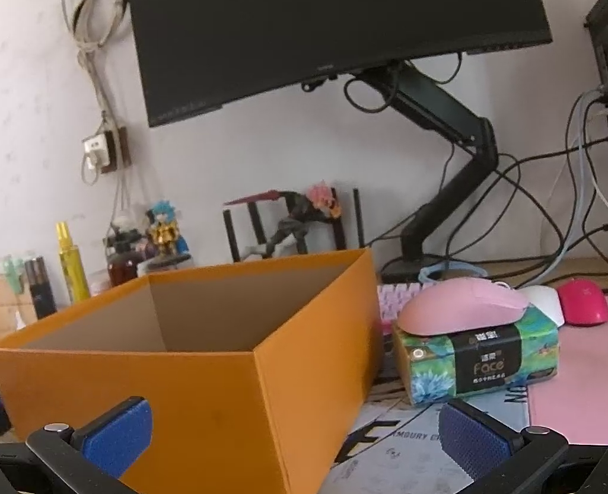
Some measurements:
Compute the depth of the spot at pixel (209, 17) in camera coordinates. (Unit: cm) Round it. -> 59
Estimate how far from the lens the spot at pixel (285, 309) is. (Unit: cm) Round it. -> 48
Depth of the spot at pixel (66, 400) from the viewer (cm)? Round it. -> 27
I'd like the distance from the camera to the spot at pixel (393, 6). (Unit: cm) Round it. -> 51
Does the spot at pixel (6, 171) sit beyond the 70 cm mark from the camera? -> Yes
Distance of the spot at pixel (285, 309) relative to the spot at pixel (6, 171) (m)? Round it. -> 1.29
